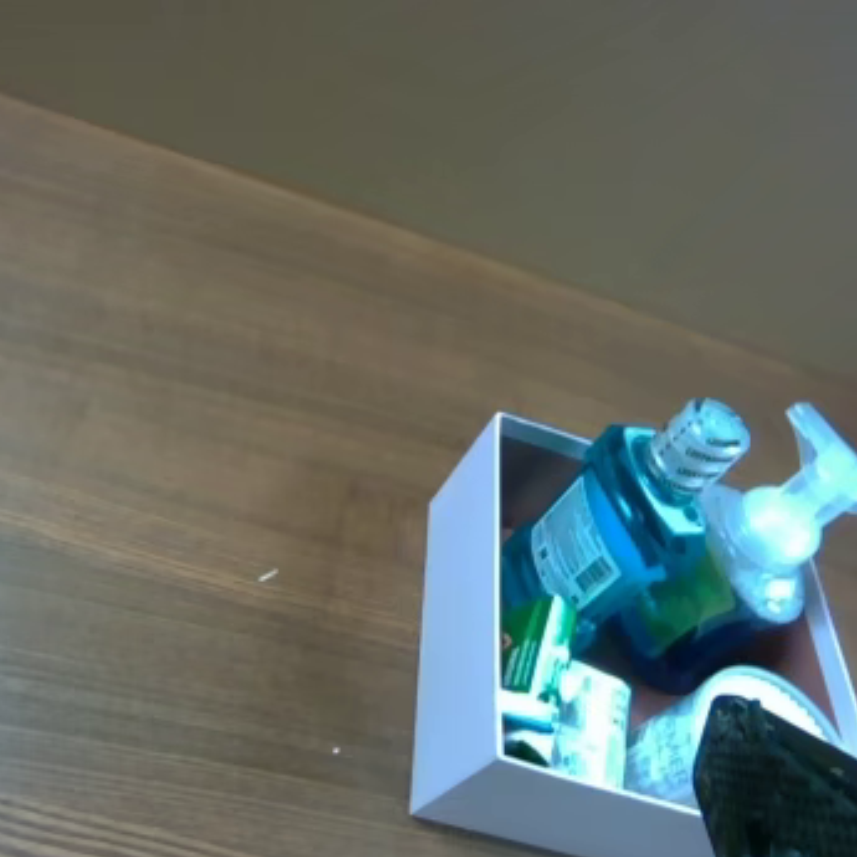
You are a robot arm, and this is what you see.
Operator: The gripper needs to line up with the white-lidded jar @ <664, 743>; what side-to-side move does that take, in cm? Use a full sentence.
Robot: In the left-right direction, the white-lidded jar @ <664, 743> is displaced from the claw by 16.7 centimeters to the right.
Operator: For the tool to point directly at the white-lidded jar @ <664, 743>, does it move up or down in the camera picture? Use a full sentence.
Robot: For pointing at the white-lidded jar @ <664, 743>, the required shift in the wrist image is down.
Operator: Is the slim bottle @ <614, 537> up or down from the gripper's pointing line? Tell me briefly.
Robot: Move the gripper down.
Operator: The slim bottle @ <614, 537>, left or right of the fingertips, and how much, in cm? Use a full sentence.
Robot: The arm's lateral step to align the jaws with the slim bottle @ <614, 537> is 14.4 centimeters to the right.
